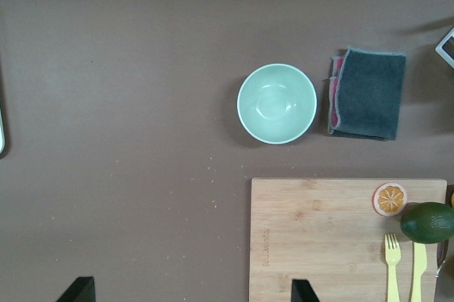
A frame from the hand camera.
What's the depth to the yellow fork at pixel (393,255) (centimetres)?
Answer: 56.7 centimetres.
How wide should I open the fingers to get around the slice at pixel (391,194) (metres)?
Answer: 0.057 metres.
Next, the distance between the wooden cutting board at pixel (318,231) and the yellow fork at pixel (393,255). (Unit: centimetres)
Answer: 13.4 centimetres.
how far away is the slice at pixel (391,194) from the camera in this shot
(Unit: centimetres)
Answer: 55.7 centimetres.
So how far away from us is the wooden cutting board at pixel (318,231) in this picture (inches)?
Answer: 22.5 inches.
